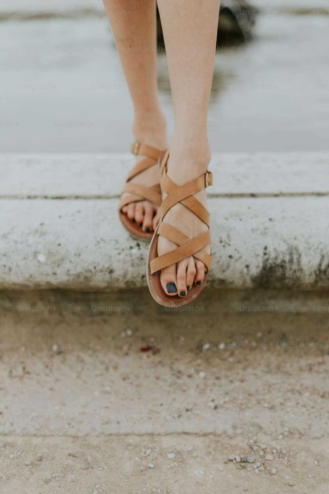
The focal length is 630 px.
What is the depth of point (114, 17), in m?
0.948
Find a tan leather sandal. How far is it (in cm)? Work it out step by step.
Position in the image: (178, 235)
Edge pixels: (167, 151), (170, 305)
Span in the image = √((170 - 167)² + (305 - 151)²) = 154 px
True span ≈ 22.0 cm
Depth = focal length · true span / span in the image = 630 · 22.0 / 154 = 90.0 cm
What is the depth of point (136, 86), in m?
1.007
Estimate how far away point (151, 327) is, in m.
1.079
